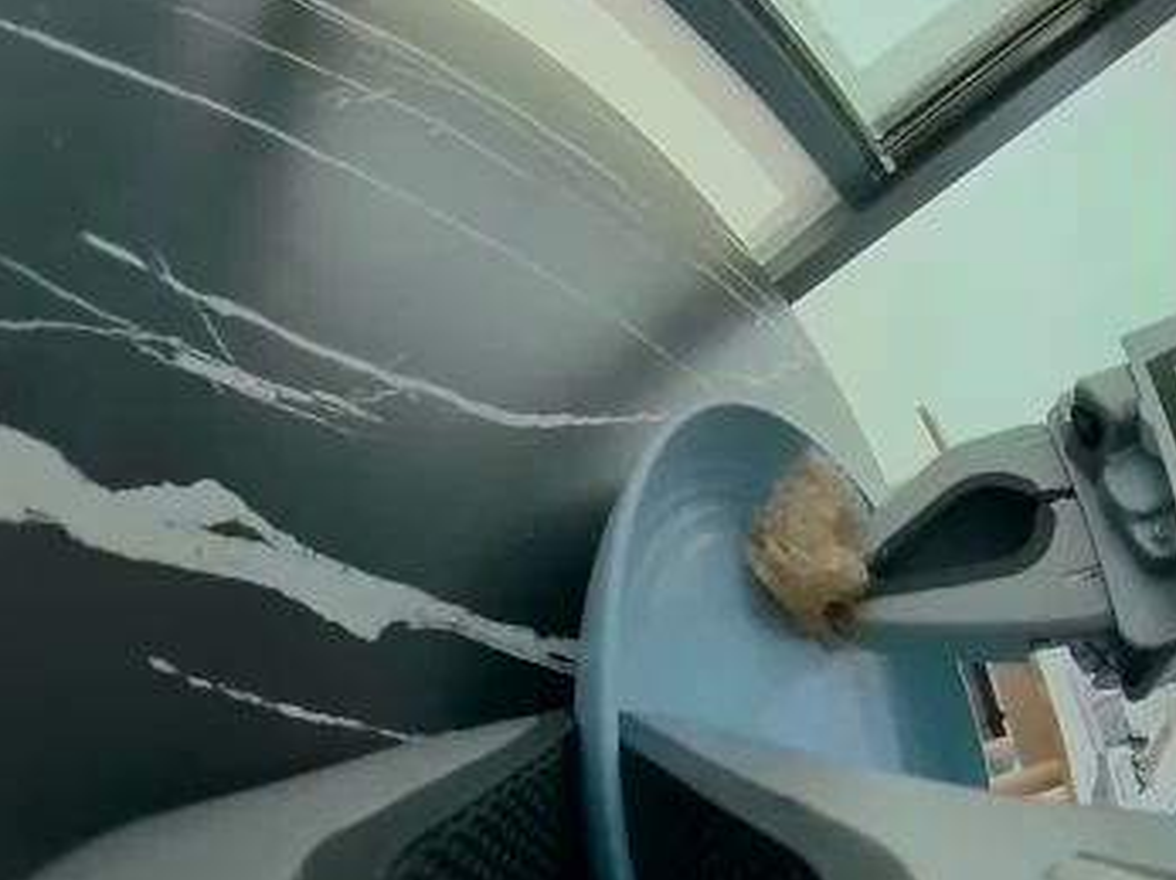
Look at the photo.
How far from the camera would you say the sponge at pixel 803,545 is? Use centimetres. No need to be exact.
About 18 cm from the camera.

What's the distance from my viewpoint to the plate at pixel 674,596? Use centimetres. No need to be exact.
I'd say 15 cm.

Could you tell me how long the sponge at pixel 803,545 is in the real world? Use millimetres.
close to 68 mm

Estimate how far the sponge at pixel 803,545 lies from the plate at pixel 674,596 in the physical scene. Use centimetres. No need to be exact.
Around 6 cm.

